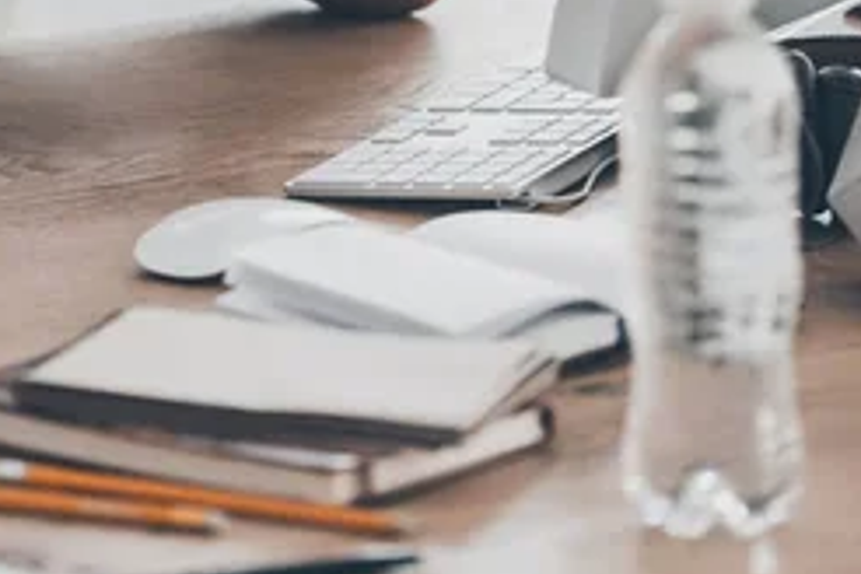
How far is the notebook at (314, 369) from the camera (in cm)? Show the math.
Endpoints: (40, 359), (512, 406)
True size ~ 17.6 cm
Apparent size = sqrt((512 - 40)**2 + (406 - 359)**2) = 474 px
Focal length ~ 4860 px
Distance from the camera = focal length * true size / apparent size = 4860 * 17.6 / 474 = 180.5 cm
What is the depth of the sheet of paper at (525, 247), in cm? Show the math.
Endpoints: (420, 226), (627, 305)
True size ~ 9.1 cm
Apparent size = sqrt((627 - 420)**2 + (305 - 226)**2) = 222 px
Distance from the camera = focal length * true size / apparent size = 4860 * 9.1 / 222 = 199.2 cm
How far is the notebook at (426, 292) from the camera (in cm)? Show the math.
Endpoints: (230, 265), (625, 330)
True size ~ 15.8 cm
Apparent size = sqrt((625 - 230)**2 + (330 - 265)**2) = 400 px
Distance from the camera = focal length * true size / apparent size = 4860 * 15.8 / 400 = 192.0 cm
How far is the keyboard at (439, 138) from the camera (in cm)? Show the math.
Endpoints: (296, 176), (611, 161)
True size ~ 14.2 cm
Apparent size = sqrt((611 - 296)**2 + (176 - 161)**2) = 315 px
Distance from the camera = focal length * true size / apparent size = 4860 * 14.2 / 315 = 219.1 cm
